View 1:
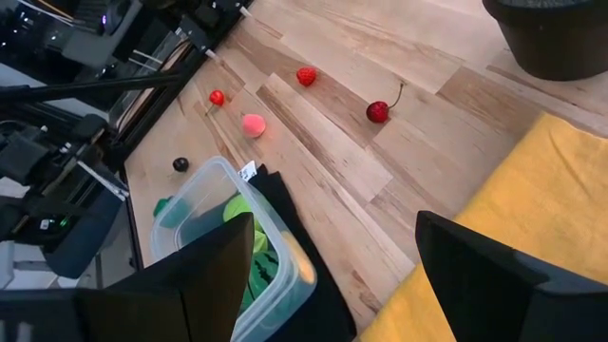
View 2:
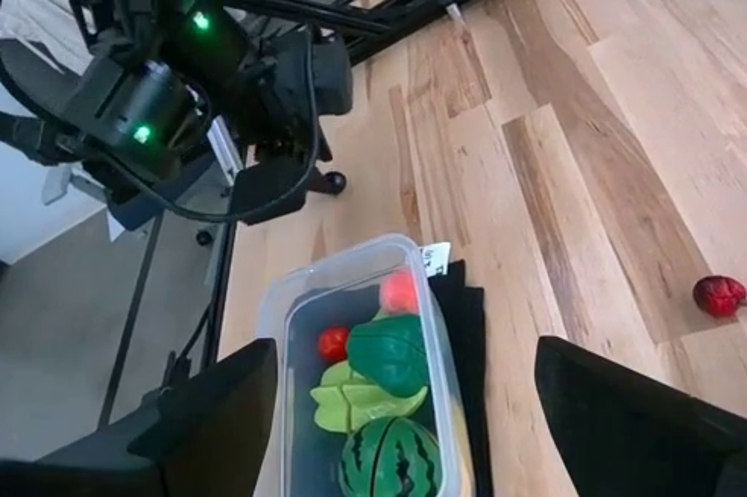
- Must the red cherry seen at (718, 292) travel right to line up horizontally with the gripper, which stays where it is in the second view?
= no
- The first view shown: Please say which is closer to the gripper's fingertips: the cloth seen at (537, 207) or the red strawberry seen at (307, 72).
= cloth
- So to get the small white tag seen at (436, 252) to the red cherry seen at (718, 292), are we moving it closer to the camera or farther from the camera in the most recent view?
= closer
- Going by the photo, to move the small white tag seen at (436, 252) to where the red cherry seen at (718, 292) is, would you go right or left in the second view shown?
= right
